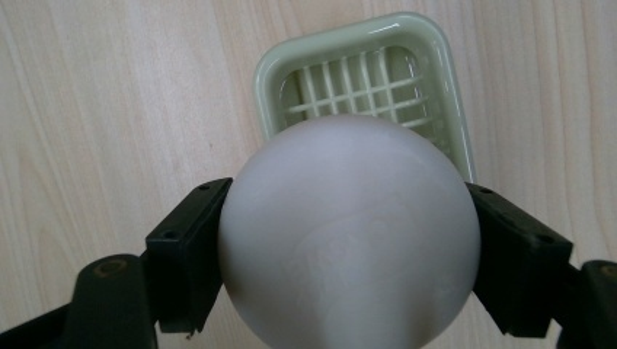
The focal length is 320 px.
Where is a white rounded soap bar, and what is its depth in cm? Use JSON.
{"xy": [349, 236], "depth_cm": 6.2}
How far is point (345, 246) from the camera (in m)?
0.062
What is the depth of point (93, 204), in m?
0.173
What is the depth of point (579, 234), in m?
0.172
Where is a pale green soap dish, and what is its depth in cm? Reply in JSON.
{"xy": [371, 69], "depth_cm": 14.8}
